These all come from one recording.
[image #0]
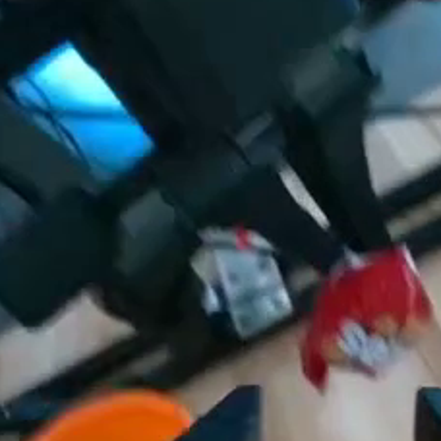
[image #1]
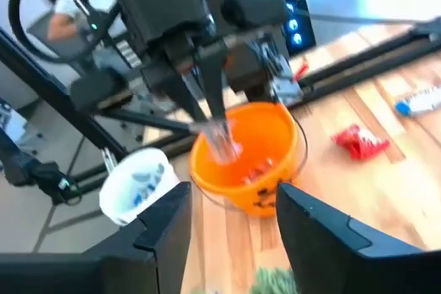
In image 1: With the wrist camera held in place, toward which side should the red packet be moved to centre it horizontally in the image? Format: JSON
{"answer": "left"}
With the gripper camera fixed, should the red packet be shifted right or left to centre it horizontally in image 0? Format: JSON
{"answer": "left"}
